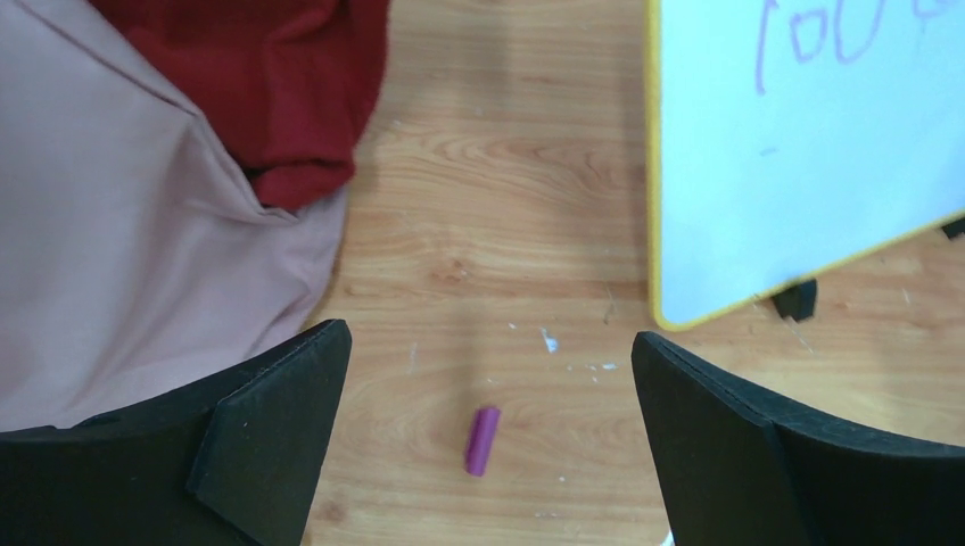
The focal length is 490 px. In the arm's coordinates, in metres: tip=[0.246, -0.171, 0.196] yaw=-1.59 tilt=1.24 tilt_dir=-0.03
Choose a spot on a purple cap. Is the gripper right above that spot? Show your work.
Purple cap: at (487, 415)
Spot straight below the gripper: (480, 406)
Gap right in the image: about 0.005 m
Gap up in the image: about -0.007 m
Image right, in the arm's axes = (cos(yaw), sin(yaw)) = (cos(-1.59), sin(-1.59)) = (-0.019, -1.000)
Image up, in the arm's axes = (-sin(yaw), cos(yaw)) = (1.000, -0.019)
Move = gap right * image right + gap up * image up = 0.005 * (-0.019, -1.000) + (-0.007) * (1.000, -0.019) = (-0.007, -0.005) m
New position = tip + move = (0.246, -0.171) + (-0.007, -0.005) = (0.239, -0.176) m
Distance to move = sqrt((-0.007)^2 + (-0.005)^2) = 0.009 m
Lined up (within 0.02 m)? 0.009 < 0.02, so yes
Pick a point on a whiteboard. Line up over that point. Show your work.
Whiteboard: at (806, 90)
Spot straight below the gripper: (480, 406)
Gap right in the image: about 0.159 m
Gap up in the image: about 0.143 m
Image right, in the arm's axes = (cos(yaw), sin(yaw)) = (cos(-1.59), sin(-1.59)) = (-0.019, -1.000)
Image up, in the arm's axes = (-sin(yaw), cos(yaw)) = (1.000, -0.019)
Move = gap right * image right + gap up * image up = 0.159 * (-0.019, -1.000) + 0.143 * (1.000, -0.019) = (0.140, -0.162) m
New position = tip + move = (0.246, -0.171) + (0.140, -0.162) = (0.386, -0.333) m
Distance to move = sqrt(0.140^2 + (-0.162)^2) = 0.214 m
Already lined up (within 0.02 m)? 0.214 >= 0.02, so no
